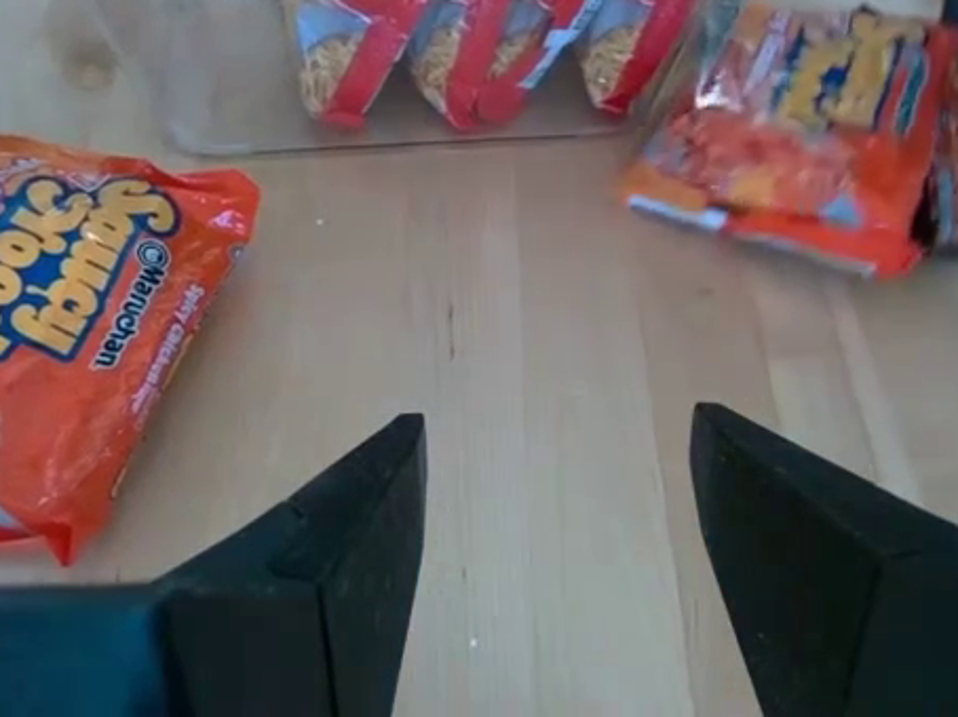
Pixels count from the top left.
Given the gripper's current pointing direction, how far ahead of the fingertips is the orange Maruchan noodle packet near (11, 298)? Use inches.

4.5

How far left/right must the TCP travel to sit in line with the orange Maruchan noodle packet near (11, 298)? Use inches. Positive means left.

6.3

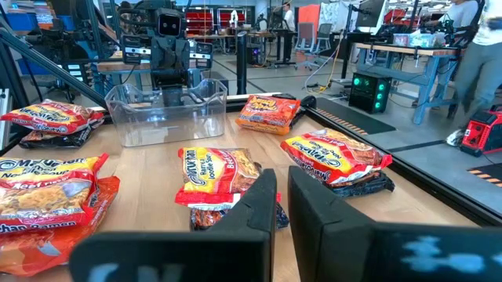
Given the gripper's current pointing direction, how far ahead of the fingertips is the red ramen packet near (337, 159)? Use inches.

8.9

How far left/right must the TCP travel to sit in line with the red ramen packet near (337, 159)? Use inches. Use signs: + is left.

-4.4

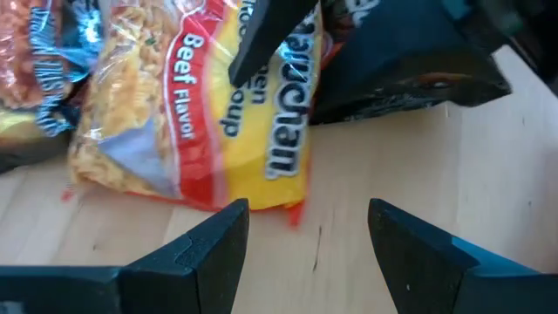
Given the gripper's current pointing direction, how far ahead of the fingertips is the packet near (188, 139)? Use inches.

0.9

How far left/right must the TCP travel to sit in line with the packet near (188, 139)? Use inches. Positive means left.

2.0

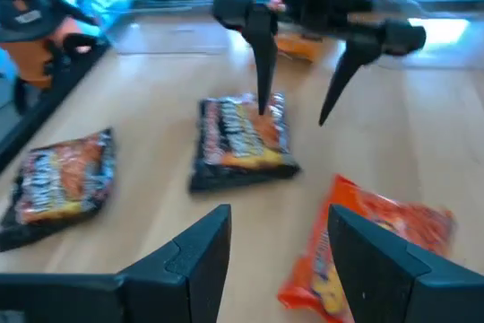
Given the gripper's current pointing direction, how far ahead of the fingertips is the red ramen packet near (312, 290)? Use inches.

3.4

How far left/right must the TCP travel to sit in line with the red ramen packet near (312, 290)? Use inches. Positive means left.

-1.5

